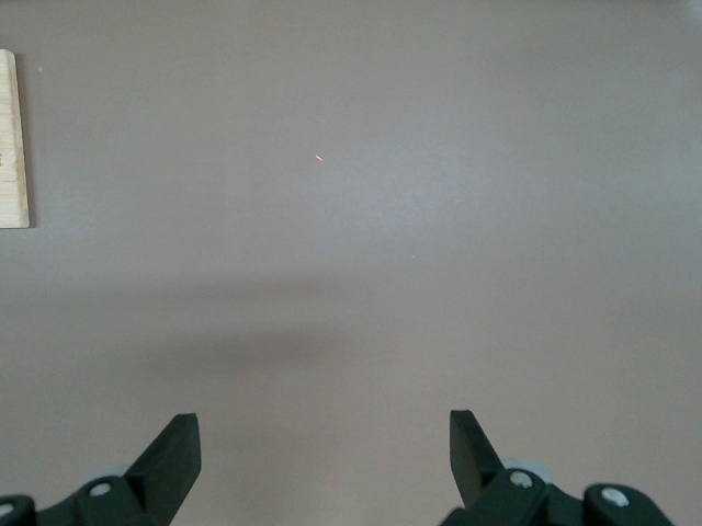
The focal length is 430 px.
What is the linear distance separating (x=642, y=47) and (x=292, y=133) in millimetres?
516

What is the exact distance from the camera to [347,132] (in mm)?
601

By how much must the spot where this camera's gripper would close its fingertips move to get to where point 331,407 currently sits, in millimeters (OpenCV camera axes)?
(-22, 153, 470)

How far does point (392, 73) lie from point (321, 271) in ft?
0.974

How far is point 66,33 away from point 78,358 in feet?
1.501

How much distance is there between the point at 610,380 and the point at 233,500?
0.604 meters

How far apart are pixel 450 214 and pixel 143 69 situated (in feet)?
1.565

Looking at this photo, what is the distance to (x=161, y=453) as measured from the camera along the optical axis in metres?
0.122

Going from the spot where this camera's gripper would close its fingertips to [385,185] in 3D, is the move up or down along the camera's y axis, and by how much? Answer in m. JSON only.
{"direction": "up", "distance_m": 0.173}

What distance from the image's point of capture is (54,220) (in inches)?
23.55

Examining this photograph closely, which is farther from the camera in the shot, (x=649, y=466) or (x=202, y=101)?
(x=649, y=466)

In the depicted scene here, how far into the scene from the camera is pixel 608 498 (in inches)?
3.71

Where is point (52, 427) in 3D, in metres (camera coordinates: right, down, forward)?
(-0.447, 0.242, 0.623)

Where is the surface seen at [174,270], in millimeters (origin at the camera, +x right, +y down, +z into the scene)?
(-257, 8, 610)

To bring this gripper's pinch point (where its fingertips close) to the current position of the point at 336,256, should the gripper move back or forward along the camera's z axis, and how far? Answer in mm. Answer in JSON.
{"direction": "forward", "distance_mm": 451}

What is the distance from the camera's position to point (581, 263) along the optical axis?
0.627m

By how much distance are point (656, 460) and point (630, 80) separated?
580 mm

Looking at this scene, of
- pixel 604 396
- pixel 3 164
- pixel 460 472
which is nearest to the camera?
pixel 460 472

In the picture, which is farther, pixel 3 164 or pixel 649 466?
pixel 649 466

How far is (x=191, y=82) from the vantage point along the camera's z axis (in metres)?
0.588

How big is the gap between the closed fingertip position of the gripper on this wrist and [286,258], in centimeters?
46.2

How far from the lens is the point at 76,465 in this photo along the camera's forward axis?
0.629m

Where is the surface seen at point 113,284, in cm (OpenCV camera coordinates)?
(-34.6, 2.8, 60.8)

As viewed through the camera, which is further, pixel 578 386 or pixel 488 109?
pixel 578 386

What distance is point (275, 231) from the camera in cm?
61.0

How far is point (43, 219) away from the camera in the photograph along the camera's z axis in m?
0.598

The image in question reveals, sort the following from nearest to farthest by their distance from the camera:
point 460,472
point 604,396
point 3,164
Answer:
point 460,472
point 3,164
point 604,396
